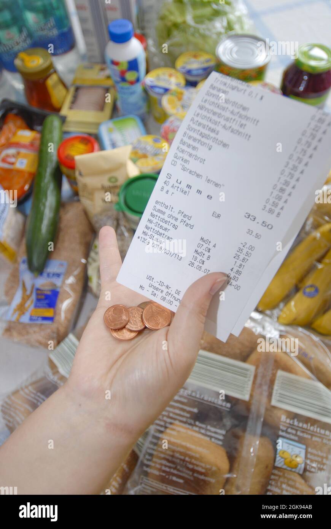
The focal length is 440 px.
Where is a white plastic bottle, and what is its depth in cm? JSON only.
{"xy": [127, 67], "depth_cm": 73.3}
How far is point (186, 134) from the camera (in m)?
0.451
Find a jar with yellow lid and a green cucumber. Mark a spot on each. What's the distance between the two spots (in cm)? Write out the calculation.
Jar with yellow lid: at (40, 79), depth ≈ 78.9 cm
Green cucumber: at (44, 198), depth ≈ 70.8 cm
Gap in the image plane ≈ 22.7 cm
Depth gap = 78.9 − 70.8 = 8.1 cm
Straight-line distance = √(gap in the image plane² + depth gap²) = √(22.7² + 8.1²) = 24.1 cm
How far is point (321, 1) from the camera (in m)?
0.960
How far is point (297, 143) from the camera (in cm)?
41.6
